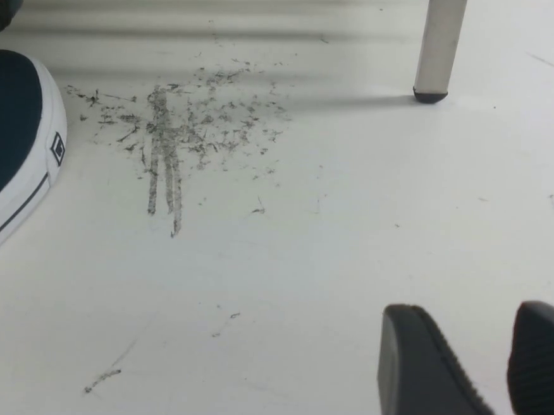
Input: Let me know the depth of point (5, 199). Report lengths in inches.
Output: 12.6
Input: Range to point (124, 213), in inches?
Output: 14.1
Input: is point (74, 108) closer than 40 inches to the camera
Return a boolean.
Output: true
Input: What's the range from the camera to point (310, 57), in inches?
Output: 18.8
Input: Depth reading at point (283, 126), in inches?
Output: 16.2
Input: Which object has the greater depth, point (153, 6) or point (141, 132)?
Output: point (153, 6)
